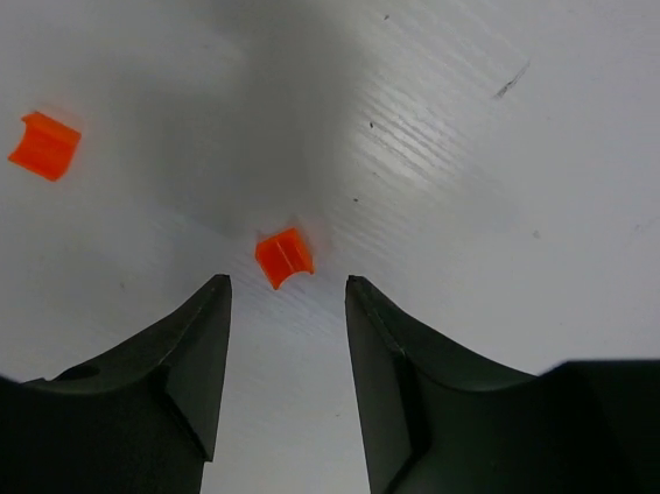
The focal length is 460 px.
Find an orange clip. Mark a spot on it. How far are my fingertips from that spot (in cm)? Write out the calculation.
Where the fingertips would meet: pixel (286, 286), depth: about 14.9 cm
Orange clip: pixel (47, 147), depth: about 14.8 cm
Forward = object depth - fingertip depth = 14.8 - 14.9 = -0.1 cm
Right of the fingertips: about -7.8 cm
Down from the fingertips: about -4.5 cm
Straight-line distance = sqrt(forward^2 + right^2 + down^2) = sqrt((-0.1)^2 + (-7.8)^2 + (-4.5)^2) = 9.0 cm
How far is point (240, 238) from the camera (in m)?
0.17
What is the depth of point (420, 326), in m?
0.10
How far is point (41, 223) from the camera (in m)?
0.16
